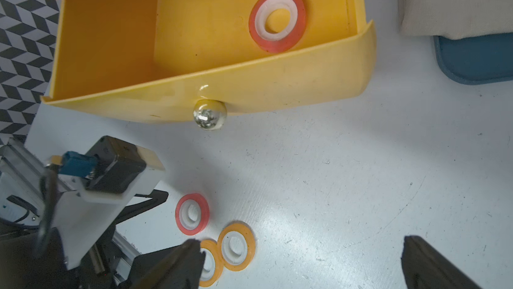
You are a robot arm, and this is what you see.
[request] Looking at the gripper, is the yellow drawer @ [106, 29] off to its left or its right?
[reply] left
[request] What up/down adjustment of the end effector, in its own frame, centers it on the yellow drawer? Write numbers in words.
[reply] eight centimetres up
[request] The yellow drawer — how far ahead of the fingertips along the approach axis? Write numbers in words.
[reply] fourteen centimetres
